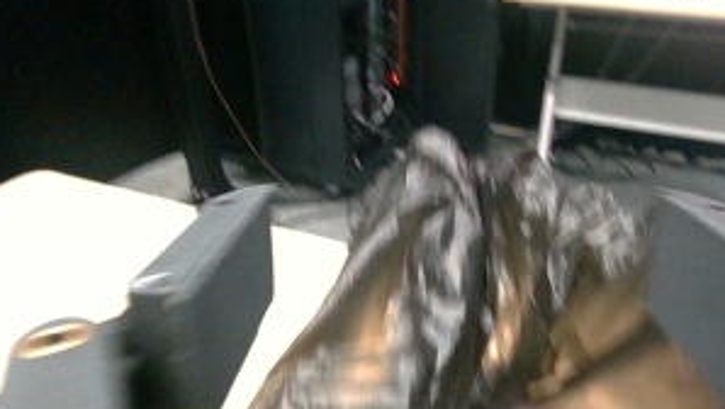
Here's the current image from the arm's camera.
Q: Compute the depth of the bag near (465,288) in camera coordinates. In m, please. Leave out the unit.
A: 0.17
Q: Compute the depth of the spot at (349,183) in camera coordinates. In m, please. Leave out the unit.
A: 1.81
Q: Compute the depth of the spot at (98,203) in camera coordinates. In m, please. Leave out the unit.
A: 0.64
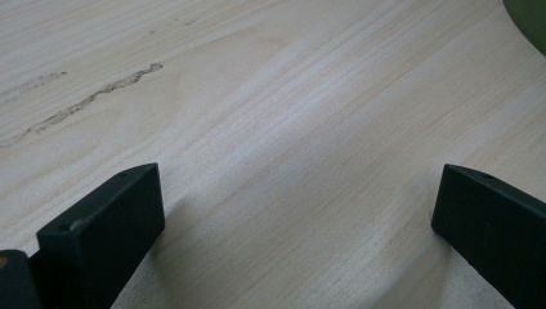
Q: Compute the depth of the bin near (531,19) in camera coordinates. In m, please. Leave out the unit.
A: 0.14
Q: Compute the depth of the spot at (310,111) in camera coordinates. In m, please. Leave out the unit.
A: 0.12
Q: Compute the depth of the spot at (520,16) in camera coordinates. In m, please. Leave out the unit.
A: 0.14
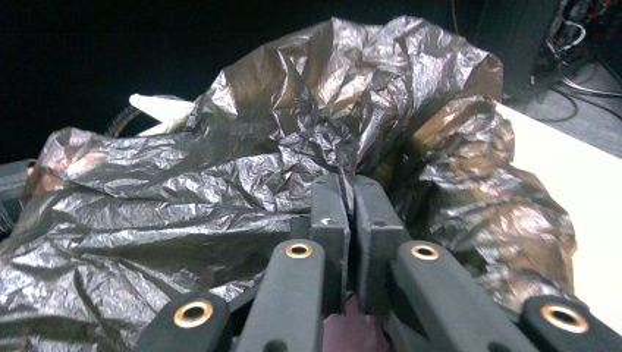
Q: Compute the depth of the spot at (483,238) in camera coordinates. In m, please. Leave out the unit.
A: 0.10
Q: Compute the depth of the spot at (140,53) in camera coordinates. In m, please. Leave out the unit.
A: 0.72
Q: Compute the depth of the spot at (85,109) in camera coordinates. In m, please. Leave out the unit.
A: 0.71
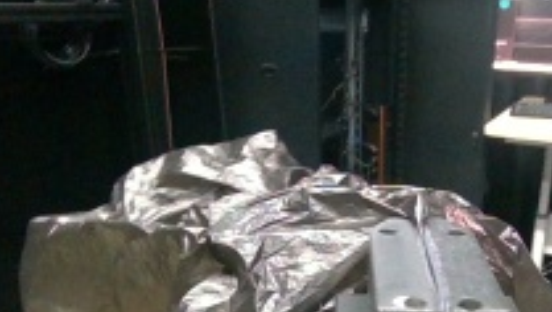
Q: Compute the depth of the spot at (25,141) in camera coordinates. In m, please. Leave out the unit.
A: 1.44
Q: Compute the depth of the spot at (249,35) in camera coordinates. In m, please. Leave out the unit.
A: 1.57
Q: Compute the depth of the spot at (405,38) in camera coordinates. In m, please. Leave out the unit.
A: 1.85
